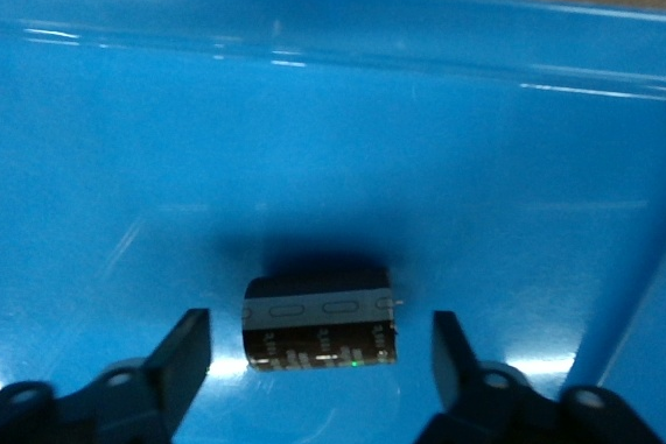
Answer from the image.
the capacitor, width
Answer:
0.029 meters
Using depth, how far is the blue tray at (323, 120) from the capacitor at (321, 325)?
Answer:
0.061 meters
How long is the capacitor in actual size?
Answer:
0.046 meters
